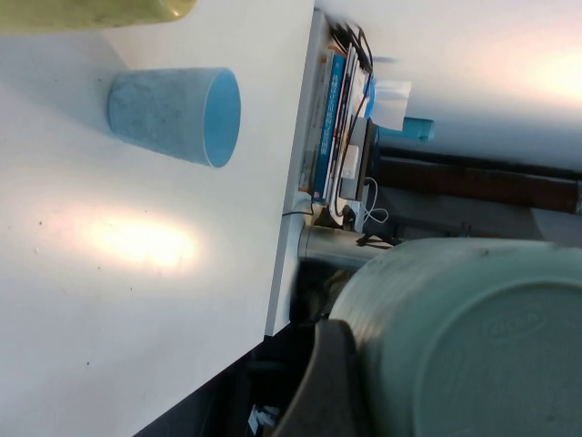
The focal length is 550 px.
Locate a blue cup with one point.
column 176, row 115
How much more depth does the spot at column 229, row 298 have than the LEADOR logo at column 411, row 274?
I can't see the LEADOR logo here.
